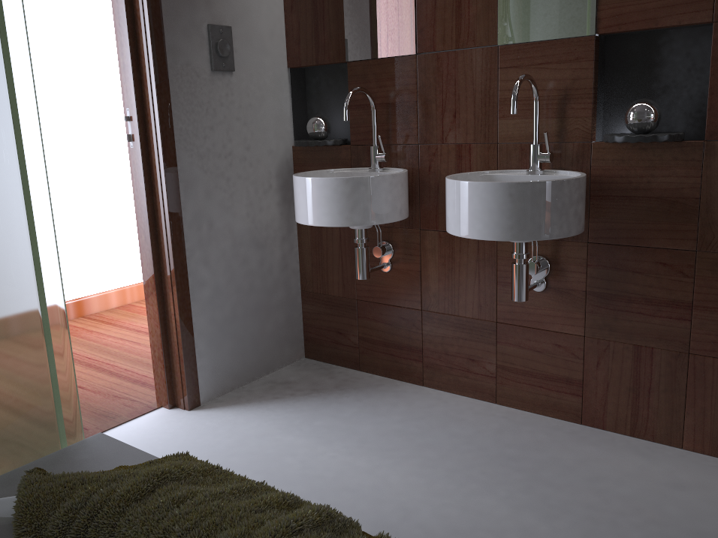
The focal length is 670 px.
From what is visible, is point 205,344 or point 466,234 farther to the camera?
point 205,344

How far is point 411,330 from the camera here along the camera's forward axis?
2.64 metres

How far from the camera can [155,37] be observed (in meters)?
2.23

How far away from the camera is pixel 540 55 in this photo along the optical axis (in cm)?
212

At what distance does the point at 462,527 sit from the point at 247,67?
5.97 ft

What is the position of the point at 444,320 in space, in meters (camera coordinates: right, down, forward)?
(0.33, 0.19, 2.53)

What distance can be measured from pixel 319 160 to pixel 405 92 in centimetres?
50

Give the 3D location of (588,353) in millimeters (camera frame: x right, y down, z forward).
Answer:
(762, 279, 2219)

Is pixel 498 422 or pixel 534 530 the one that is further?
pixel 498 422

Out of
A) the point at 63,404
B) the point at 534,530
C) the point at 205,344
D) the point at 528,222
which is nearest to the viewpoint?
the point at 63,404

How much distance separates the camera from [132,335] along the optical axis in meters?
3.44

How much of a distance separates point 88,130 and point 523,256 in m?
2.75

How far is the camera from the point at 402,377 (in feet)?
8.91

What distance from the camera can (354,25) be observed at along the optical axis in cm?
251

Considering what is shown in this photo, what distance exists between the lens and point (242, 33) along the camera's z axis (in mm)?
2540

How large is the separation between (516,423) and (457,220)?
80 cm

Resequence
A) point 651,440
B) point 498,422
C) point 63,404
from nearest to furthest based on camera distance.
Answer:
point 63,404, point 651,440, point 498,422

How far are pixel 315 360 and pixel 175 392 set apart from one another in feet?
2.24

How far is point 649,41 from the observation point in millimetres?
2025

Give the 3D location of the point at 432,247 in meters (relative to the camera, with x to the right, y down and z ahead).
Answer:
(0.28, -0.08, 2.50)

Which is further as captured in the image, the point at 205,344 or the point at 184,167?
the point at 205,344

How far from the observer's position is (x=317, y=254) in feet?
9.39

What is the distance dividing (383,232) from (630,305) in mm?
955
